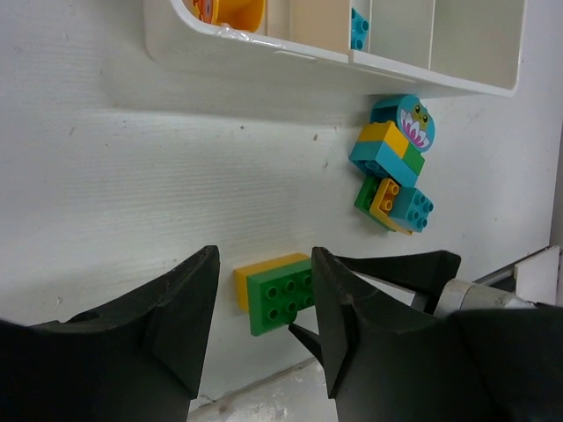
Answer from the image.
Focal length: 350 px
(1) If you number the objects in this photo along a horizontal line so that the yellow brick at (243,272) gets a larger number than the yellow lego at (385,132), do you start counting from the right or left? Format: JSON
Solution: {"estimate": "right"}
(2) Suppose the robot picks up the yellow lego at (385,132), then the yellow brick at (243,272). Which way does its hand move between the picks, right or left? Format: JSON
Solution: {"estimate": "left"}
